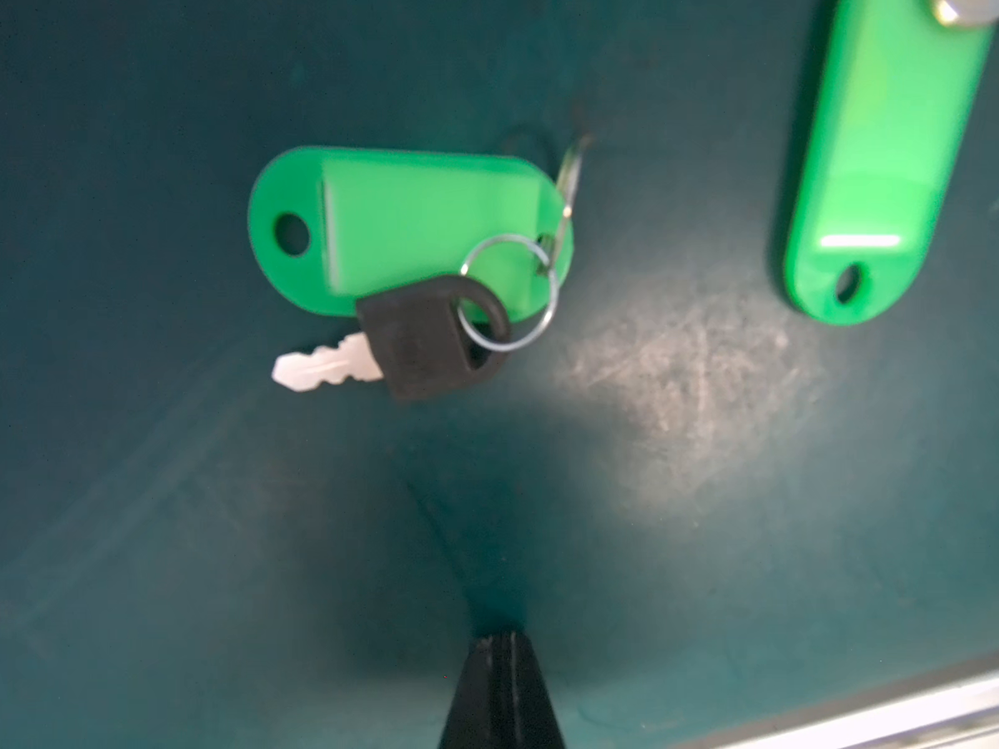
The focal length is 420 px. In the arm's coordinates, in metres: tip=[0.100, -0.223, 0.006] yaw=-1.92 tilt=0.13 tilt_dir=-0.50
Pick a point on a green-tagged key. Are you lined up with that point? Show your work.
Green-tagged key: at (363, 222)
Spot straight below the gripper: (500, 636)
Gap right in the picture ~ -0.020 m
Gap up in the picture ~ 0.082 m
Picture right, in the arm's axes = (cos(yaw), sin(yaw)) = (cos(-1.92), sin(-1.92)) = (-0.342, -0.940)
Picture up, in the arm's axes = (-sin(yaw), cos(yaw)) = (0.940, -0.342)
Move = gap right * picture right + gap up * picture up = -0.020 * (-0.342, -0.940) + 0.082 * (0.940, -0.342) = (0.084, -0.009) m
Goal = tip + move = (0.100, -0.223) + (0.084, -0.009) = (0.184, -0.232) m
Length of the move = sqrt(0.084**2 + (-0.009)**2) = 0.084 m
Lined up (within 0.02 m)? 0.084 >= 0.02, so no
